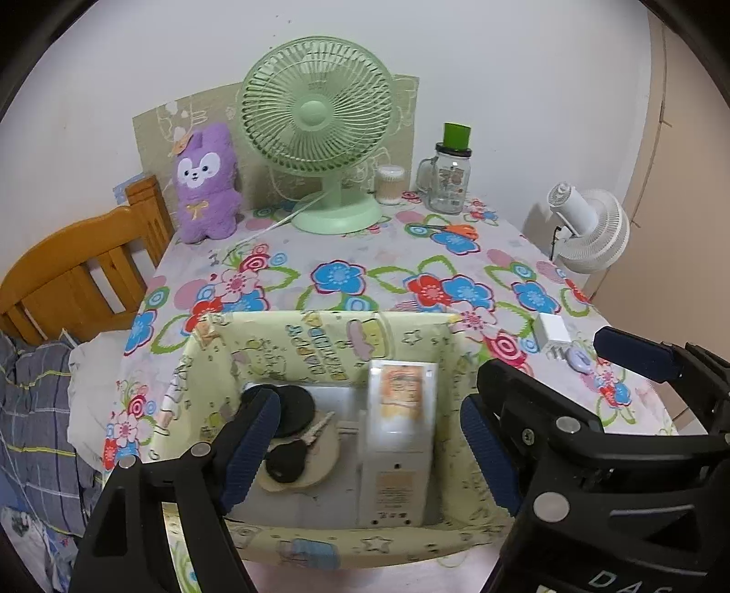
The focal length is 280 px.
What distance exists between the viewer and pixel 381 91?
271mm

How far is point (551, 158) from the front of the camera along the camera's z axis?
612mm

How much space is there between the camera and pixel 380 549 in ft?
0.306

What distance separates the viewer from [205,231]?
43.6 cm

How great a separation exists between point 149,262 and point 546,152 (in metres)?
1.111

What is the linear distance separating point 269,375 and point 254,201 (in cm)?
45.0

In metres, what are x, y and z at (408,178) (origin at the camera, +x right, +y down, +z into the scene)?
(0.095, -0.327, 0.589)

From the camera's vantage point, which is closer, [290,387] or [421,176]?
[290,387]

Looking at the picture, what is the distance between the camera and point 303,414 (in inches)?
8.54

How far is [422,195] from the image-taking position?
591 mm

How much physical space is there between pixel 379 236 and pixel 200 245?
1.087ft

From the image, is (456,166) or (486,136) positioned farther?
(486,136)

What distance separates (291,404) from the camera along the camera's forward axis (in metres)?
0.222

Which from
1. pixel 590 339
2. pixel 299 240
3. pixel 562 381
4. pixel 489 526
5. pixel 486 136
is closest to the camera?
pixel 489 526

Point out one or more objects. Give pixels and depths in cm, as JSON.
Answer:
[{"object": "fabric box", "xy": [320, 338], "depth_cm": 20.2}]

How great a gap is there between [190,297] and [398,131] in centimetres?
51.7

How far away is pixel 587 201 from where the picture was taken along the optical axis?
0.601 meters

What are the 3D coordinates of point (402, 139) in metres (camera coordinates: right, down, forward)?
(0.077, -0.392, 0.521)
